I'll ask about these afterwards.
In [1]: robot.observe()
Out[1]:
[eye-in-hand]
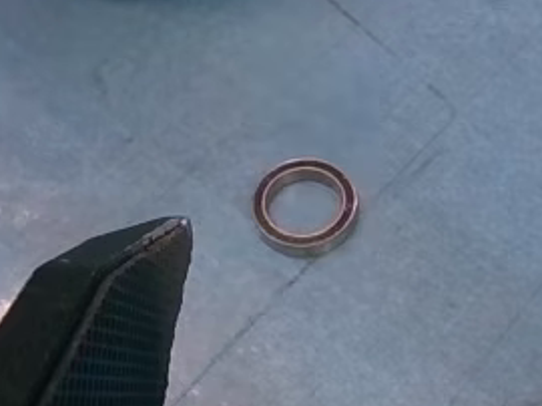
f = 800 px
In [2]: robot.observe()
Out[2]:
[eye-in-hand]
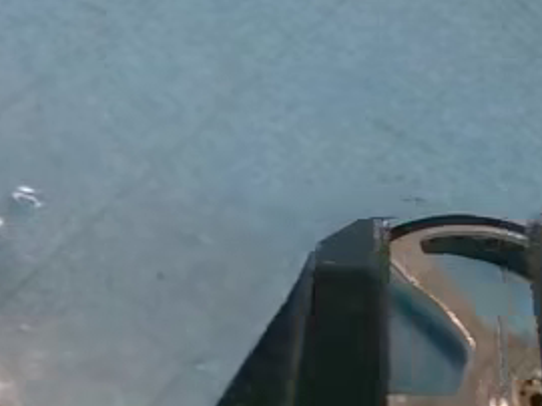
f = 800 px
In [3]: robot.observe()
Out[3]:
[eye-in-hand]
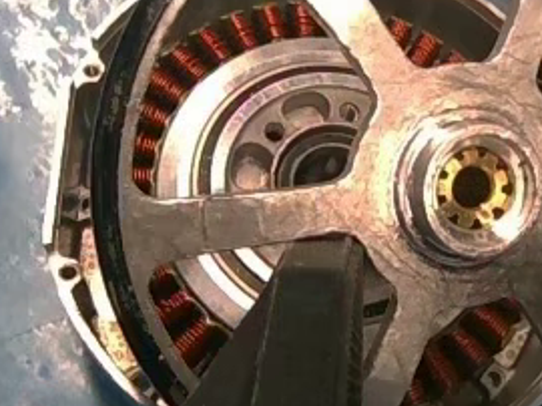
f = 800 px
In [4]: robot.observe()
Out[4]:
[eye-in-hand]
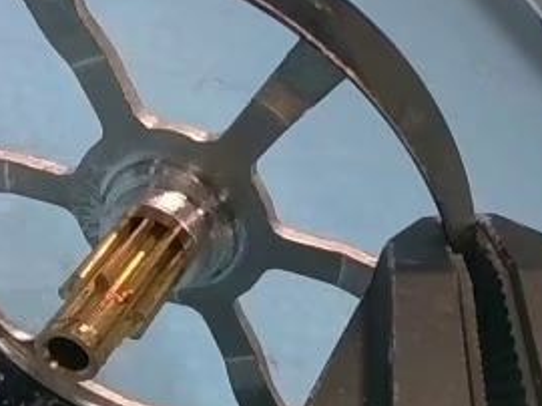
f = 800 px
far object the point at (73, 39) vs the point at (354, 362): point at (73, 39)
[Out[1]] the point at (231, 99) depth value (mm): 179
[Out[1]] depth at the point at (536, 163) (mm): 162
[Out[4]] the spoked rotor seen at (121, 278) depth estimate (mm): 106
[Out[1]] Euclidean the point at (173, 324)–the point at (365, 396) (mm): 51
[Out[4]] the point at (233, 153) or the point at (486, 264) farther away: point at (233, 153)
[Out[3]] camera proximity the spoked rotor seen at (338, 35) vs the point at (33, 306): spoked rotor seen at (338, 35)
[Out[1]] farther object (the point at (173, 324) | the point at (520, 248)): point at (520, 248)
